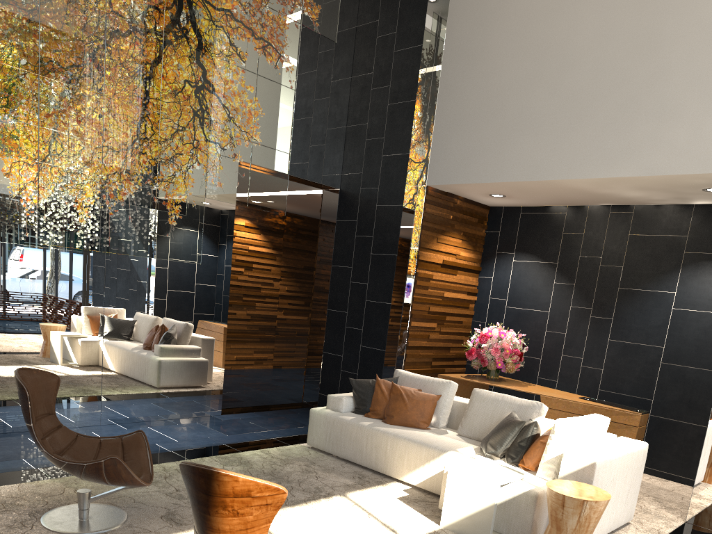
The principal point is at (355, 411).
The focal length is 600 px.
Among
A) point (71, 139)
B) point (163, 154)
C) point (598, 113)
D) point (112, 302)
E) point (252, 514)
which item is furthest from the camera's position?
point (112, 302)

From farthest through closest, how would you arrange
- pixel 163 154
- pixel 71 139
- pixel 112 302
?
1. pixel 112 302
2. pixel 163 154
3. pixel 71 139

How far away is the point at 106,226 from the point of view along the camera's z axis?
4673 mm

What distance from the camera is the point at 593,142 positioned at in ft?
17.5

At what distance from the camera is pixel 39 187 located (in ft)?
14.0

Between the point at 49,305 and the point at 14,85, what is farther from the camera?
the point at 49,305

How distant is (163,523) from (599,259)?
17.7 ft

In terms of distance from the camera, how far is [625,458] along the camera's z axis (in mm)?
4329

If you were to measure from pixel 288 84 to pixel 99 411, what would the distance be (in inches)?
142

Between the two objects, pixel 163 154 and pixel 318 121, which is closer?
pixel 163 154

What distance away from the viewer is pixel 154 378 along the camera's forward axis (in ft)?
20.5

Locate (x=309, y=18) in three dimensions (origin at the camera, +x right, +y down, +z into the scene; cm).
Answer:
(-43, -366, 559)

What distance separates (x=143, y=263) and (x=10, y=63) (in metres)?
2.10

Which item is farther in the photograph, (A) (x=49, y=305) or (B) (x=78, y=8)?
(A) (x=49, y=305)

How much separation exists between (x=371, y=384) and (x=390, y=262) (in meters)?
1.98

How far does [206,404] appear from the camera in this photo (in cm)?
678

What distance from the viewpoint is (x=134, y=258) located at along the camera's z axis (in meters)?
5.82

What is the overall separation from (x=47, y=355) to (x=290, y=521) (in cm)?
299

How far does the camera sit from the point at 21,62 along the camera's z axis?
13.3 ft

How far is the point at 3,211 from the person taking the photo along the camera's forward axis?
4950 mm

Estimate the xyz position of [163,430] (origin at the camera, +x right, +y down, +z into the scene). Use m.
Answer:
(-1.94, 0.19, 6.04)

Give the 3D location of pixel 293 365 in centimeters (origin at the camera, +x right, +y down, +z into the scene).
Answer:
(-119, -87, 1145)

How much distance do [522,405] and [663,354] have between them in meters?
2.26
